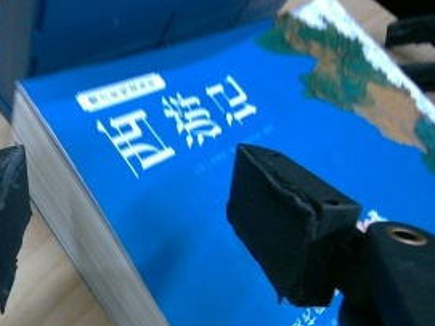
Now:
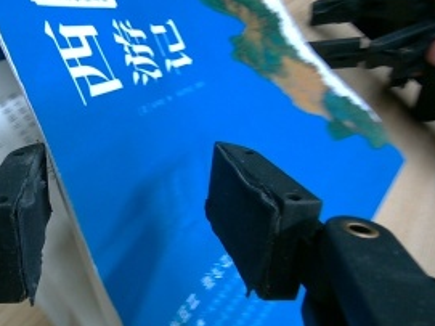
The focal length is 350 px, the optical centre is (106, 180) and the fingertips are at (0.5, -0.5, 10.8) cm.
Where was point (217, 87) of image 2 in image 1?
[288, 127]
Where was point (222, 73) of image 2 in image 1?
[293, 112]
